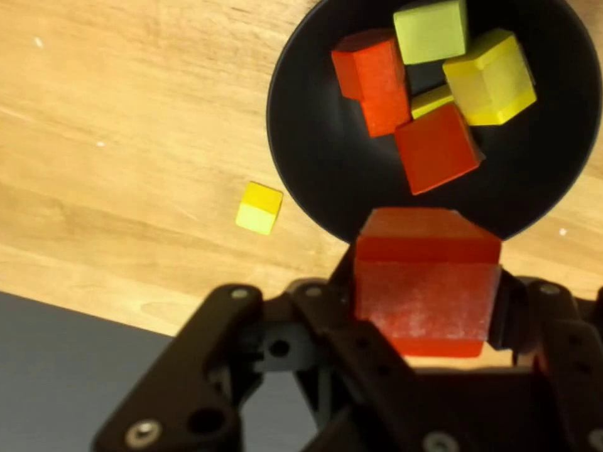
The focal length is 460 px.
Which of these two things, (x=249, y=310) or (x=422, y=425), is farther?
(x=249, y=310)

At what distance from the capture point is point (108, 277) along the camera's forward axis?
45.4cm

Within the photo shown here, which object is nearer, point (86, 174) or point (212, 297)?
point (212, 297)

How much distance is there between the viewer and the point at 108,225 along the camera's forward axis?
412mm

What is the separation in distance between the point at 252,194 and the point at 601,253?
0.27 m

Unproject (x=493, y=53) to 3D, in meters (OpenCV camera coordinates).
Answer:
(0.100, -0.090, 0.235)

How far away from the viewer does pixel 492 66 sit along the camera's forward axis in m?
0.24

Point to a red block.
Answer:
(425, 295)

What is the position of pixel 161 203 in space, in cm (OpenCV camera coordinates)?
(-11.4, -1.8, 38.7)

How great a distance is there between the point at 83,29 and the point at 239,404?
0.29 meters

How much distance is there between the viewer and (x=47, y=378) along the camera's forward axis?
1.837ft

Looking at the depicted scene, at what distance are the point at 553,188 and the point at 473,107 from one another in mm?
64

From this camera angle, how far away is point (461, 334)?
0.444 ft

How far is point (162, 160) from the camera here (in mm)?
360

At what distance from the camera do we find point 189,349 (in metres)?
0.10

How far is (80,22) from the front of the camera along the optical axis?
0.31 metres

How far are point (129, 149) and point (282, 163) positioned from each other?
0.15 meters

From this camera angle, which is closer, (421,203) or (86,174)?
(421,203)
